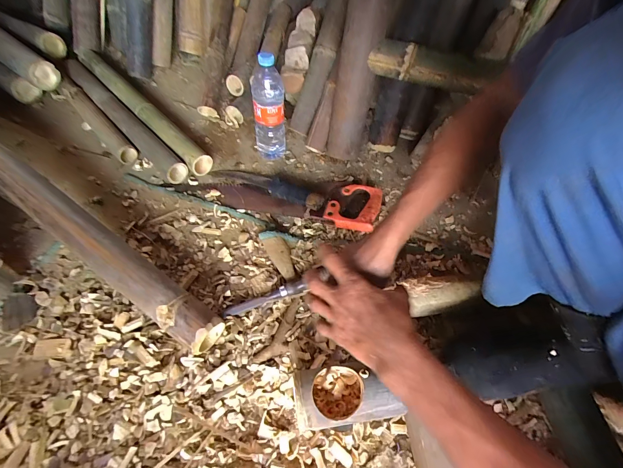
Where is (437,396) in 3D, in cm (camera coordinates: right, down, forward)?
(11.2, 14.4, 27.6)

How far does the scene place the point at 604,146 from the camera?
16.0cm

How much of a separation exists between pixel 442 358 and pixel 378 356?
16.7 cm

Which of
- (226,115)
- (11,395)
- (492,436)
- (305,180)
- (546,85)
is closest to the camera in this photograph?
(546,85)

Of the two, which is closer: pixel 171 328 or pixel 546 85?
pixel 546 85

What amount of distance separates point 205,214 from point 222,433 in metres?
0.41

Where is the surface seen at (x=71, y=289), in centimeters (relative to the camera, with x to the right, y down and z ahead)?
(-45.3, 10.4, 58.8)

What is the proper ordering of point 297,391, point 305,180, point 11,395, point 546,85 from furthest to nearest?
point 305,180 → point 11,395 → point 297,391 → point 546,85

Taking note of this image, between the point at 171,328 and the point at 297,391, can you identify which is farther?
the point at 171,328

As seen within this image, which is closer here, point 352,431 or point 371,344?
point 371,344

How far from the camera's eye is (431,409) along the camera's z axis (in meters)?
0.28

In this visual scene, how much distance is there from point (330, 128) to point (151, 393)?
64.4 centimetres

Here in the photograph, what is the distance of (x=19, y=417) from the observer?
0.46 meters

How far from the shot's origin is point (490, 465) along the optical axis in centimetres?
23.7

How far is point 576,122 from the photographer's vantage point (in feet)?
0.54

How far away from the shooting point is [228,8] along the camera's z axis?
2.718 feet

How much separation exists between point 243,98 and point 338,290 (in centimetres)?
61.3

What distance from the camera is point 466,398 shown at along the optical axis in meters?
0.27

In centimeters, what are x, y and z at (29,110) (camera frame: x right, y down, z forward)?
(-79.5, -34.8, 88.0)

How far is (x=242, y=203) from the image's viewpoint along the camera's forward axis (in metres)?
0.69

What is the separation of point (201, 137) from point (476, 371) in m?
0.78

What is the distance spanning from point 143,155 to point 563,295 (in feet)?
2.72

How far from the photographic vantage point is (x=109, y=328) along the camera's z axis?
0.53 m
